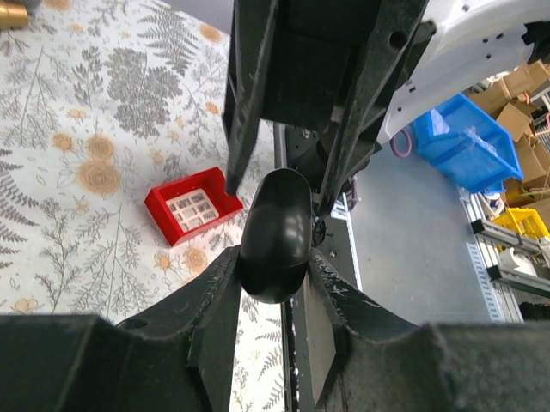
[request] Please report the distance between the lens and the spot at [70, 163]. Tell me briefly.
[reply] Approximately 0.404 m.
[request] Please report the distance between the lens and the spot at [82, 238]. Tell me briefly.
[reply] Approximately 0.374 m.
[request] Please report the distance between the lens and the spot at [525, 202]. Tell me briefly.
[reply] Approximately 3.032 m.
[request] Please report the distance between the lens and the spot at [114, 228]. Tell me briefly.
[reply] Approximately 0.396 m.
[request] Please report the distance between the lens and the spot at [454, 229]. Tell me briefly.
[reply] Approximately 0.779 m.
